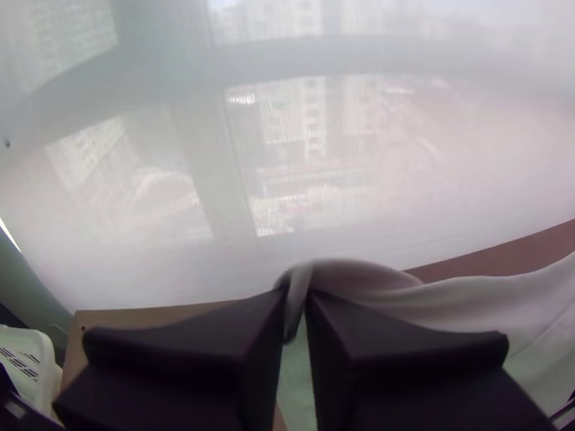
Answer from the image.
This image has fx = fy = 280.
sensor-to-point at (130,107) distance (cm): 32.4
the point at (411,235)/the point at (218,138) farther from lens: point at (411,235)
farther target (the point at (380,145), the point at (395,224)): point at (395,224)
